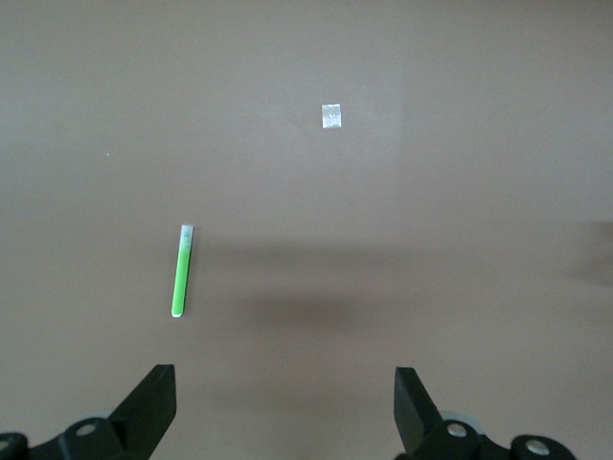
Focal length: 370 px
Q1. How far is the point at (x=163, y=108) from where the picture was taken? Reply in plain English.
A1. The distance between the lens and the point at (x=163, y=108) is 487mm.

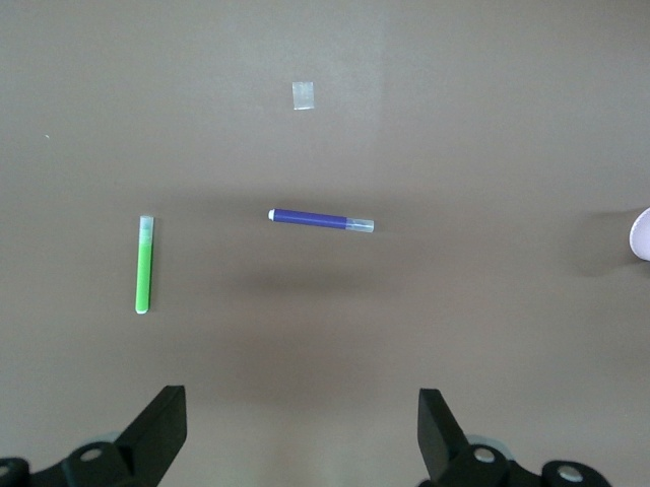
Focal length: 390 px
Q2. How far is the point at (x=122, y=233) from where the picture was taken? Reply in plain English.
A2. The distance between the lens and the point at (x=122, y=233) is 497mm.

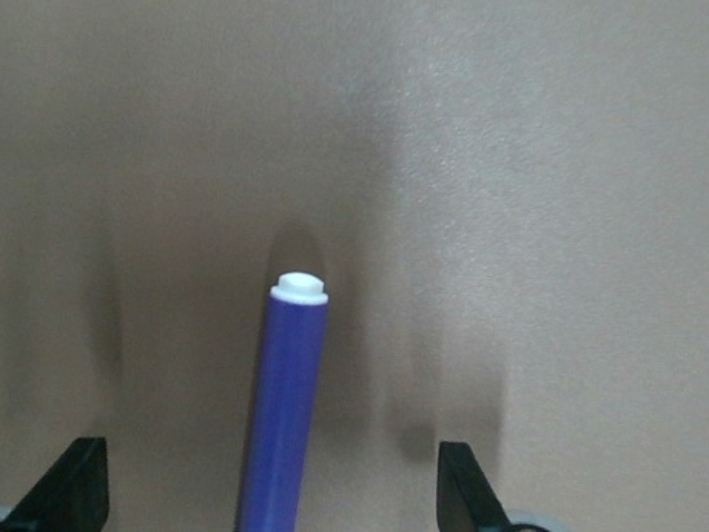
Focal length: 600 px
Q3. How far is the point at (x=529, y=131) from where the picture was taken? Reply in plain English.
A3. The distance between the lens and the point at (x=529, y=131) is 156mm.

